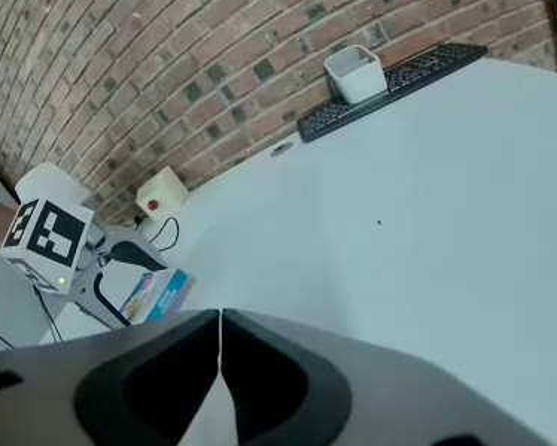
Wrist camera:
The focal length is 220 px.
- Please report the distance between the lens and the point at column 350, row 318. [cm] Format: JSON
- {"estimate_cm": 16.9}
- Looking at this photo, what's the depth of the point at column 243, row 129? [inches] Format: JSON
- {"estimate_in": 21.9}
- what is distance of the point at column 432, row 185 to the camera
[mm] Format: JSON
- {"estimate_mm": 216}
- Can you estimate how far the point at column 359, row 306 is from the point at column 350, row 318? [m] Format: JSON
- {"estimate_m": 0.012}
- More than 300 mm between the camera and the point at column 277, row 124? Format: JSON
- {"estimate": true}
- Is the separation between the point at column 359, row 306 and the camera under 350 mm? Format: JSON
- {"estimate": true}
